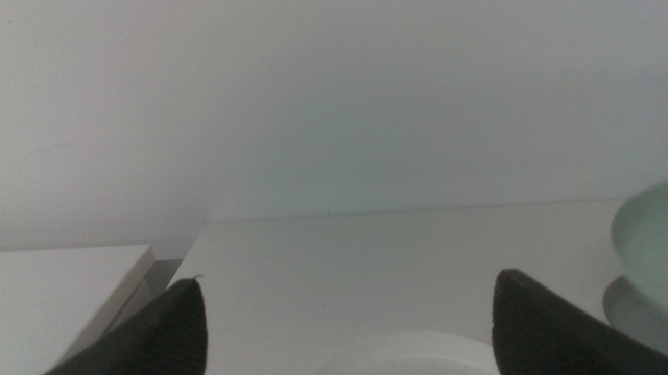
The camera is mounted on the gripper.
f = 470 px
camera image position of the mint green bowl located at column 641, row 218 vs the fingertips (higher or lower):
higher
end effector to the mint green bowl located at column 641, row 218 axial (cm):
30.8
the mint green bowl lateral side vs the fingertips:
right
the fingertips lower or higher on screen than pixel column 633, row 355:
higher
